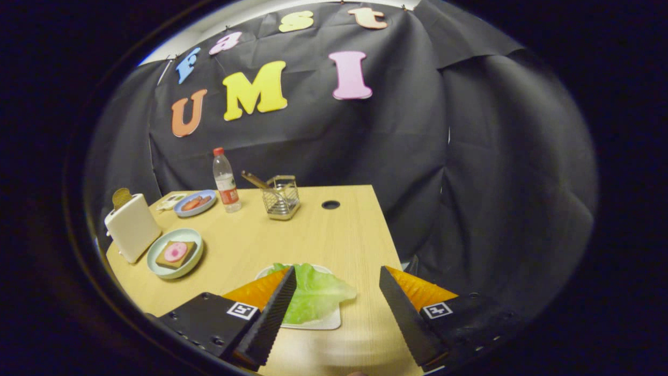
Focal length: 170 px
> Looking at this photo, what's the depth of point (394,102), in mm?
633 mm
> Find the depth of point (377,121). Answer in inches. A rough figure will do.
27 in
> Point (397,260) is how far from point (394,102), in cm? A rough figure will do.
70 cm
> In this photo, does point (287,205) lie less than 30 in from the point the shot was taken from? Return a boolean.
true
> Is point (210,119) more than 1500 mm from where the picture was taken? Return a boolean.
false
